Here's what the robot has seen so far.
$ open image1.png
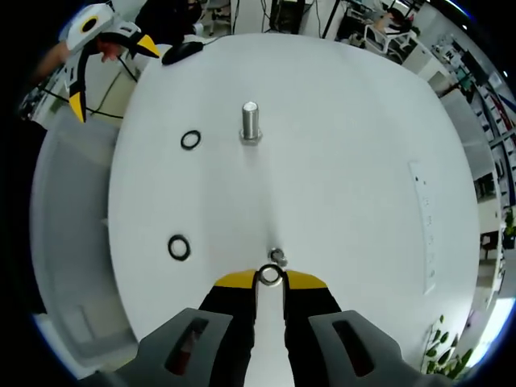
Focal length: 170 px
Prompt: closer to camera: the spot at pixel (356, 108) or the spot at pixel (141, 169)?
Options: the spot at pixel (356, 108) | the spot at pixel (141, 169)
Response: the spot at pixel (141, 169)

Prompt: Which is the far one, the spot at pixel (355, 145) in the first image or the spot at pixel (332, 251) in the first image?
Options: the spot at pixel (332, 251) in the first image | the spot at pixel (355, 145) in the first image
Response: the spot at pixel (355, 145) in the first image

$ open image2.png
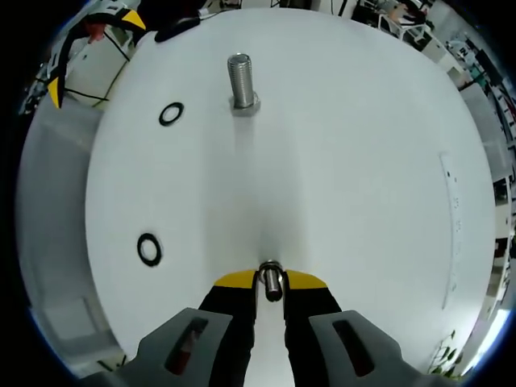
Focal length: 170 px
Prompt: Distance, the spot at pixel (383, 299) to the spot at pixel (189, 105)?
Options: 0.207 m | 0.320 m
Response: 0.320 m

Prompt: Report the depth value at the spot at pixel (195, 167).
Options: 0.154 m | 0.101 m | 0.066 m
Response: 0.154 m

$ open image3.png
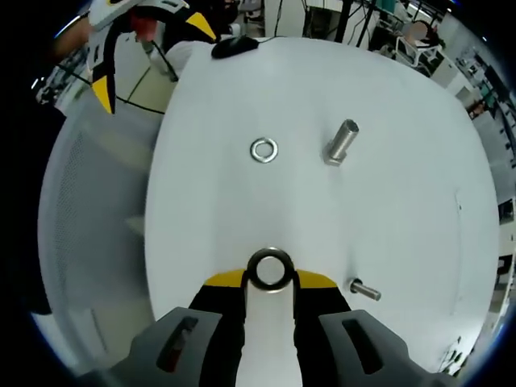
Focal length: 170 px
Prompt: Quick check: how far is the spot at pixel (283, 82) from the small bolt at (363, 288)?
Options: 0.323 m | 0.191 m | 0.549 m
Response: 0.323 m

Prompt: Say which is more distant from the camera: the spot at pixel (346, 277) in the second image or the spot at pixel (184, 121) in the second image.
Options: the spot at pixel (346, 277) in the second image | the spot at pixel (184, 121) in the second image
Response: the spot at pixel (184, 121) in the second image

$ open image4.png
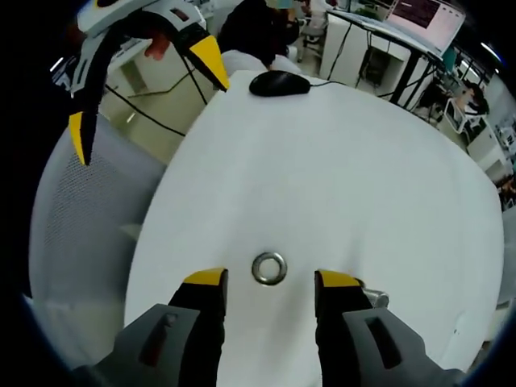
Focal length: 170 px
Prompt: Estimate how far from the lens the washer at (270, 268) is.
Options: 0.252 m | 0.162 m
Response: 0.162 m

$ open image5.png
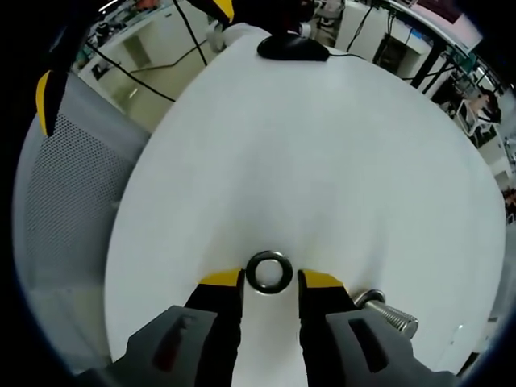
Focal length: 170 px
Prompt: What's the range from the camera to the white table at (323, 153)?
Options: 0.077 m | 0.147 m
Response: 0.147 m

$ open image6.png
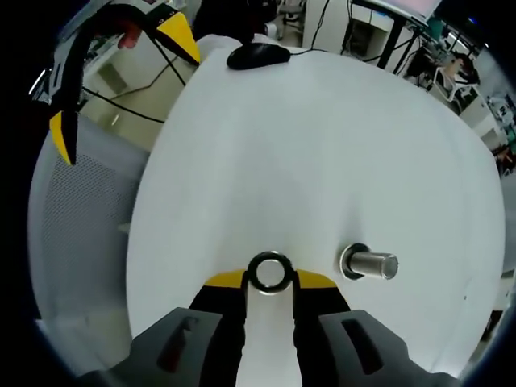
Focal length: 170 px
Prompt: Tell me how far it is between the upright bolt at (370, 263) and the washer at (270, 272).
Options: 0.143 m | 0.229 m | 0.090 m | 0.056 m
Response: 0.090 m

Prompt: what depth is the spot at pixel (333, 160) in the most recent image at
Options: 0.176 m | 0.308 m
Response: 0.176 m

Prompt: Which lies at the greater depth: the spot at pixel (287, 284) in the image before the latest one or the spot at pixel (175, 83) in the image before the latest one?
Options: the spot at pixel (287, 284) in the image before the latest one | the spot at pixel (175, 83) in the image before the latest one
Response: the spot at pixel (175, 83) in the image before the latest one

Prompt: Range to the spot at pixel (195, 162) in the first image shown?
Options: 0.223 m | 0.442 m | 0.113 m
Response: 0.223 m

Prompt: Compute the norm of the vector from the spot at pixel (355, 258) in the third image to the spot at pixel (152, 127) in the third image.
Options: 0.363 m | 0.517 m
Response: 0.363 m

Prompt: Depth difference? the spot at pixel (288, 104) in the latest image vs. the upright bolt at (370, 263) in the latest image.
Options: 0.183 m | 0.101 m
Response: 0.101 m

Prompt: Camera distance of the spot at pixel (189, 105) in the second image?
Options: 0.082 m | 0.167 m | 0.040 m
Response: 0.167 m

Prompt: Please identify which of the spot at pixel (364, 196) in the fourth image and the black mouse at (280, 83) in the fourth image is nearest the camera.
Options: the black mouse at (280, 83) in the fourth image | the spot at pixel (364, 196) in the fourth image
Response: the spot at pixel (364, 196) in the fourth image

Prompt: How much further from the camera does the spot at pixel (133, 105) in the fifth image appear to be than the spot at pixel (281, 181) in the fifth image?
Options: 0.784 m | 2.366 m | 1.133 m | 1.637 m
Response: 1.133 m

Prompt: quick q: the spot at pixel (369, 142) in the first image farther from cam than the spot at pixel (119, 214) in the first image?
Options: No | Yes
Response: Yes

